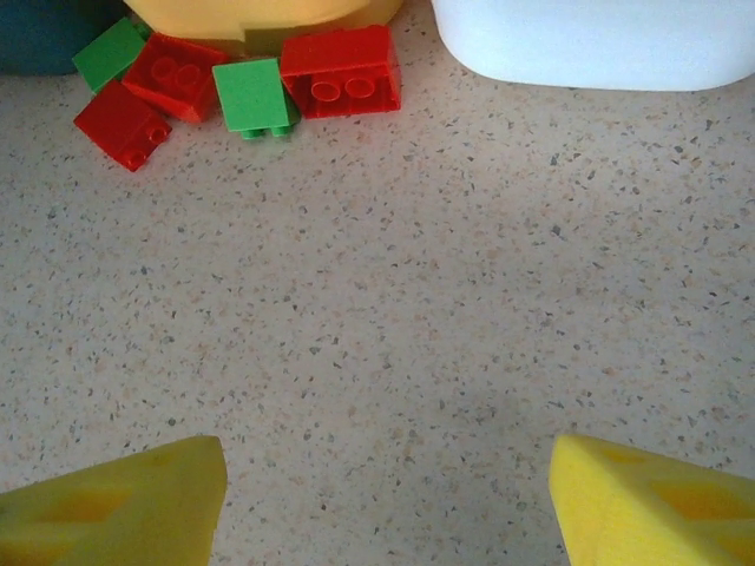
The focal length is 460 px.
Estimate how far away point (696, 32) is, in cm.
14.9
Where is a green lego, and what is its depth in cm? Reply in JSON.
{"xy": [255, 100], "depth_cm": 20.8}
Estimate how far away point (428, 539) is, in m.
0.17
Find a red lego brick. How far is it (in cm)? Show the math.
Position in the image: (336, 73)
Endpoints: (334, 32), (346, 114)
Span in pixels = sqrt((346 - 334)**2 + (114 - 32)**2) = 83 px
Actual span ~ 3.5 cm
Depth = focal length * actual span / span in pixels = 460 * 3.5 / 83 = 19.4 cm
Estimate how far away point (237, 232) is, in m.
0.22
